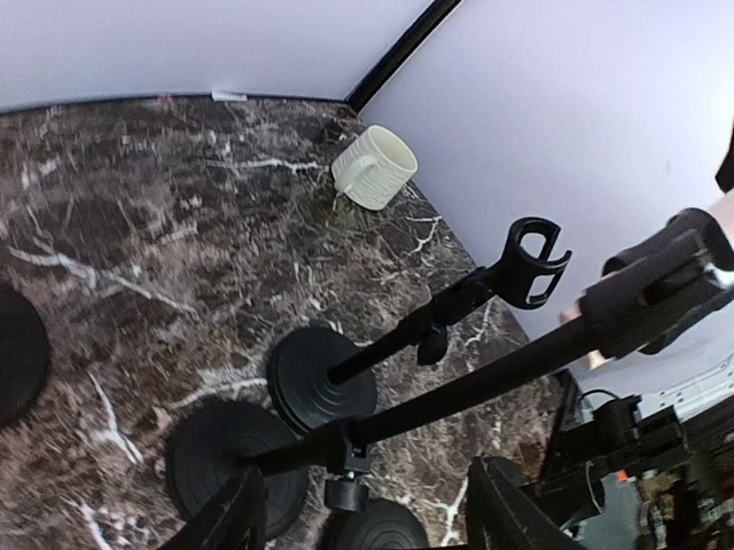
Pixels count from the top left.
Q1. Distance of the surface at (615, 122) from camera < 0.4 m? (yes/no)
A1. No.

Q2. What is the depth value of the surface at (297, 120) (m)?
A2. 0.586 m.

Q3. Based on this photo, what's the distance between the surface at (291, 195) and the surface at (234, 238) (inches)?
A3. 4.7 in.

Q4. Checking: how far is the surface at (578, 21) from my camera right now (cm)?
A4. 52.2 cm.

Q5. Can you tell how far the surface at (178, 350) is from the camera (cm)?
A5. 28.6 cm.

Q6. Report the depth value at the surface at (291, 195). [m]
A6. 0.477 m.

